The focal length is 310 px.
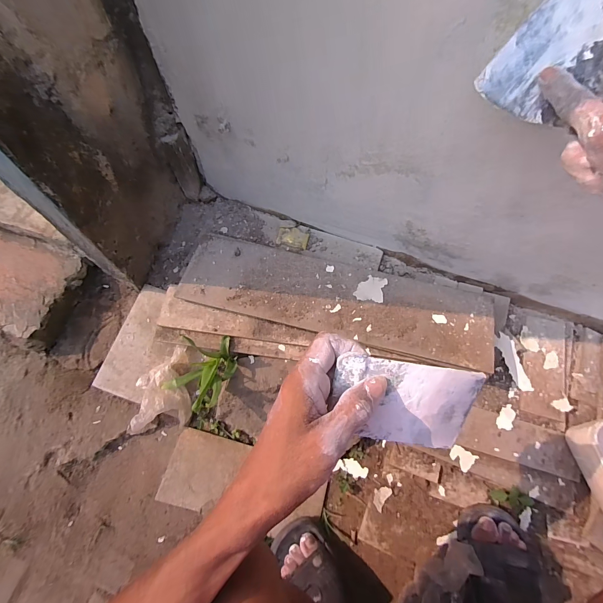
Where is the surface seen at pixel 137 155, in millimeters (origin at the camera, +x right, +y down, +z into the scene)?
(-288, -256, 543)

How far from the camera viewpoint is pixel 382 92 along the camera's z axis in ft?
1.324

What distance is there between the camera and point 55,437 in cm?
60.7

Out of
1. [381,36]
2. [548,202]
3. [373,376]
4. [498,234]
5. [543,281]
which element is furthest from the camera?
[543,281]

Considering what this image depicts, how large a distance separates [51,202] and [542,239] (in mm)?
747

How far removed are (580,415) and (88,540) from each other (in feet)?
3.097

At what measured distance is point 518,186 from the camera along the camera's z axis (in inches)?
16.94

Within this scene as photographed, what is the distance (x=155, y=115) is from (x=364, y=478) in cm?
76.0

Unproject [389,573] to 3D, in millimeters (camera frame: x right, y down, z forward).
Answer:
(153, 476, 534)

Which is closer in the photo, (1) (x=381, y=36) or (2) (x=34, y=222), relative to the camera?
(1) (x=381, y=36)

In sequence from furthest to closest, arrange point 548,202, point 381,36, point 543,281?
point 543,281
point 548,202
point 381,36

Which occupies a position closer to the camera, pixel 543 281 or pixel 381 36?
pixel 381 36

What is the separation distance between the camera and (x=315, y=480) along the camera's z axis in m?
0.189

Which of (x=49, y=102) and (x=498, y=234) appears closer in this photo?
(x=49, y=102)

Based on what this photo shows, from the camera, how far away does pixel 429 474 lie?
22.28 inches

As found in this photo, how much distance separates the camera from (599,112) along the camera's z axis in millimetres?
221

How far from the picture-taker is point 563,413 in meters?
0.571

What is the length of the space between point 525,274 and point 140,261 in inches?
29.91

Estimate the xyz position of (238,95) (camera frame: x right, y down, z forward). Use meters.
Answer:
(-0.097, -0.318, 0.479)

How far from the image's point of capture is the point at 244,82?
45.8cm

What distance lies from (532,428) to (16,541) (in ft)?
3.162

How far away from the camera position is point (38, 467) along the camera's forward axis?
0.597m

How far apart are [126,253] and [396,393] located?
1.873ft
